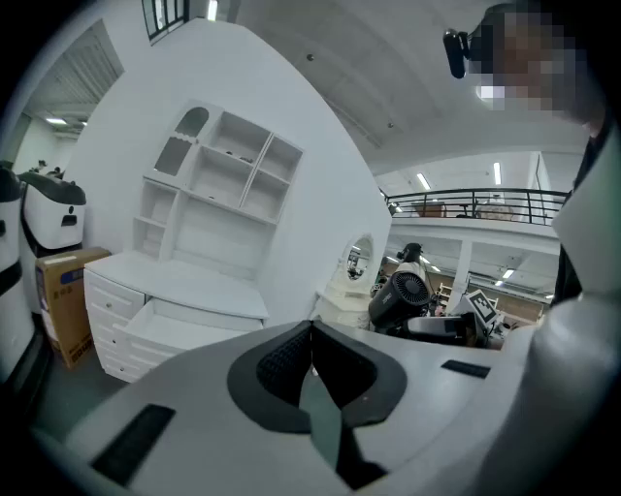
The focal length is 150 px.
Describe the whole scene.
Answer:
A wide fisheye view shows a large indoor space with white walls, a white desk with shelves above it, and a cardboard box to its left. Robot-like machines and a small vanity with an oval mirror stand nearby, and an upper level with a dark railing is in the background. A gripper fills the lower part of the view, and a person with a blurred face is at the upper right.
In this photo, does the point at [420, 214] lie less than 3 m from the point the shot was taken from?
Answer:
No.
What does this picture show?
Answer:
It shows a fisheye view from a gripper facing a white desk with shelves in a large indoor workspace.
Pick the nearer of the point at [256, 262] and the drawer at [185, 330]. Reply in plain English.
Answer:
Of the point at [256, 262] and the drawer at [185, 330], nearest the camera position is the drawer at [185, 330].
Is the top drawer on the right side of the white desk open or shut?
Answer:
It is pulled open.
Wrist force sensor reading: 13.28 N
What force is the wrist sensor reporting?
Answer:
13.28 N
